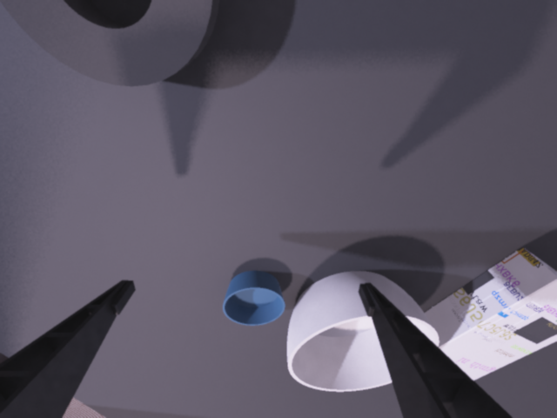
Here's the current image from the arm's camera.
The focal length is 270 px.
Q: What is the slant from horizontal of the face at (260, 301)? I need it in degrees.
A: 1
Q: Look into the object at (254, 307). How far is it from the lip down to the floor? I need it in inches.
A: 0.5
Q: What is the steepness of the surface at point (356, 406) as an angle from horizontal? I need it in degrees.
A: 0
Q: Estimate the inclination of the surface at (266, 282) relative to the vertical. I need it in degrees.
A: 10
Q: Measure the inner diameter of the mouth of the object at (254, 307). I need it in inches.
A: 1.6
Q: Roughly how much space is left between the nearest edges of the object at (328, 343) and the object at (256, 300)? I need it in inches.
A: 0.3
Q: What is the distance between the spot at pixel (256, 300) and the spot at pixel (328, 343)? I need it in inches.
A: 3.4
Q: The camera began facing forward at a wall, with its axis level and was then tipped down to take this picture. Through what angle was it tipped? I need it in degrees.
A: 55
